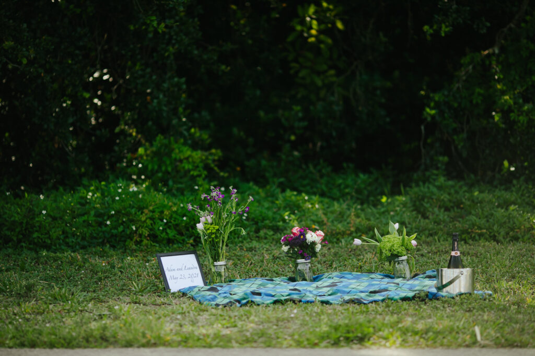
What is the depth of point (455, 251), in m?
7.738
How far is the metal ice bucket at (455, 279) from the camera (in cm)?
761.3
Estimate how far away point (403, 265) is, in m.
8.859
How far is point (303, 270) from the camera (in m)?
8.945
